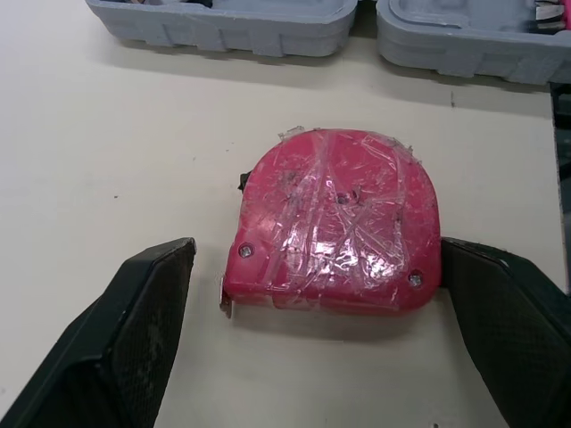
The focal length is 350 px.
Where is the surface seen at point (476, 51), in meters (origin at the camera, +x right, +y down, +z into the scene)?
(0.067, -0.058, 0.123)

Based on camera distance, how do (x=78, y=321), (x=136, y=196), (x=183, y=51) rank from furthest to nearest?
(x=183, y=51) → (x=136, y=196) → (x=78, y=321)

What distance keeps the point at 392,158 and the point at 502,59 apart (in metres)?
0.065

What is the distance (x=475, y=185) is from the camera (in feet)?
0.382

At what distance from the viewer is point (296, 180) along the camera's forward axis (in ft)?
0.328

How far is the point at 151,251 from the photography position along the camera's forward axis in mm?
83

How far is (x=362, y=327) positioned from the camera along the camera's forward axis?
0.098m

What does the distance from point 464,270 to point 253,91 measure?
0.333 feet

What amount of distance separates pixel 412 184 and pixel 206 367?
0.076 metres

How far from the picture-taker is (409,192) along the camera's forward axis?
3.77 inches

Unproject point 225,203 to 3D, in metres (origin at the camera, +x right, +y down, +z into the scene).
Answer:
(-0.021, -0.004, 0.117)

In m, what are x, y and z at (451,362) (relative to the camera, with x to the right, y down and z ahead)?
(0.044, 0.039, 0.092)

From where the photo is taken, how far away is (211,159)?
127 mm

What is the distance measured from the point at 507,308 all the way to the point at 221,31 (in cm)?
13.7

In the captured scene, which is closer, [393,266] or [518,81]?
[393,266]

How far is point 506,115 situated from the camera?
130mm

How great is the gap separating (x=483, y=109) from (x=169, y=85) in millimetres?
125

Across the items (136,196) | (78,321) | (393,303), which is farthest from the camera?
(136,196)

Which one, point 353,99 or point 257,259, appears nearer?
point 257,259

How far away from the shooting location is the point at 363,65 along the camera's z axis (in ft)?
0.466

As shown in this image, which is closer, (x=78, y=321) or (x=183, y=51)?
(x=78, y=321)

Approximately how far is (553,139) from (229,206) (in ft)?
0.387

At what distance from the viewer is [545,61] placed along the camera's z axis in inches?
4.78
